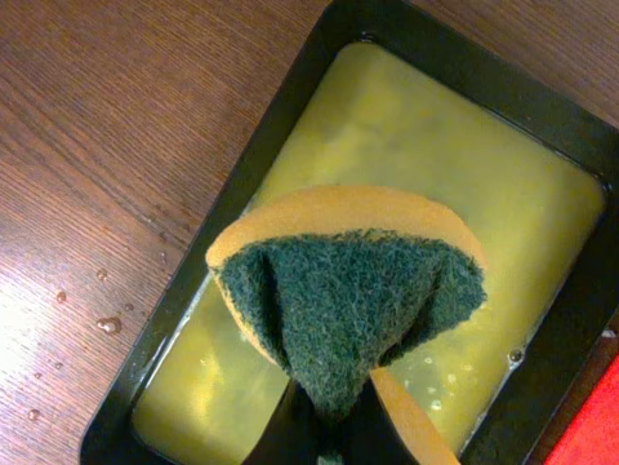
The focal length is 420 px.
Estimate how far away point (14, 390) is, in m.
0.23
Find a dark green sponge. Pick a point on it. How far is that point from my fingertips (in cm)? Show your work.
Where the fingertips would meet: pixel (332, 381), depth ≈ 9.5 cm
Dark green sponge: pixel (347, 296), depth ≈ 7.3 cm
Ahead = object depth − fingertip depth = 7.3 − 9.5 = -2.2 cm
Right of the fingertips ≈ 0.3 cm
Down from the fingertips ≈ -2.3 cm
Straight-line distance = √(ahead² + right² + down²) = √((-2.2)² + 0.3² + (-2.3)²) = 3.2 cm
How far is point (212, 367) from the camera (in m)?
0.23
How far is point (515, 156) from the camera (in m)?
0.23
